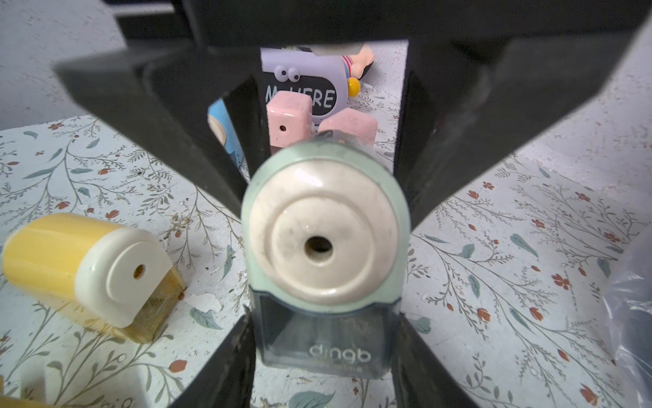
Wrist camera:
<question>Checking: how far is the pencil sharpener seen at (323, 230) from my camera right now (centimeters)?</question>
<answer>About 6.3 cm.</answer>
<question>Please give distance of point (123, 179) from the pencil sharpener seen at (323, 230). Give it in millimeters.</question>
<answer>About 336 mm.</answer>
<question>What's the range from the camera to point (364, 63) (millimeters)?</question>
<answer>About 524 mm from the camera.</answer>
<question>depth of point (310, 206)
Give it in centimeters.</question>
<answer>About 6.3 cm.</answer>
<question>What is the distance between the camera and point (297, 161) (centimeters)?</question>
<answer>Estimated at 6.4 cm.</answer>
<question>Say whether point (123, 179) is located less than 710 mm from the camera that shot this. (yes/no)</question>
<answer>yes</answer>
